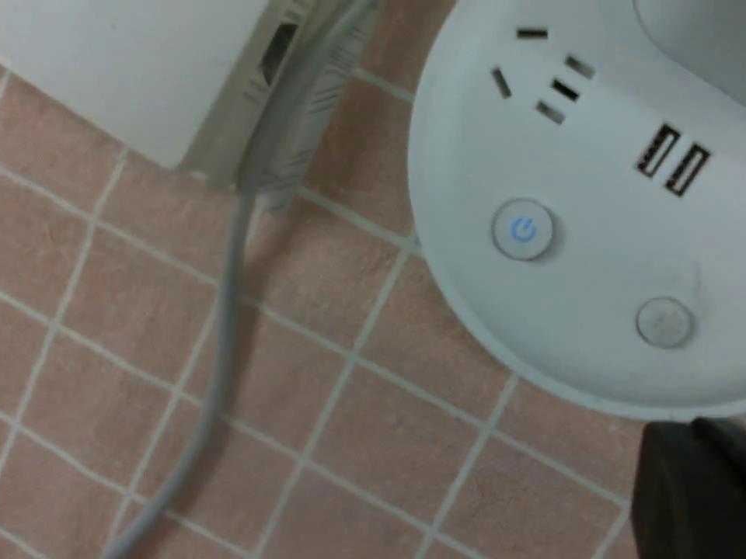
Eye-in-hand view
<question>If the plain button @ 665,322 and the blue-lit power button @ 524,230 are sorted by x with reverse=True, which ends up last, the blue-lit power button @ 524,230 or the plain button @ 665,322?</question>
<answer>the blue-lit power button</answer>
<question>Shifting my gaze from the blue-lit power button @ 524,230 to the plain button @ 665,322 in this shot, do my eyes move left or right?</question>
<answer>right</answer>
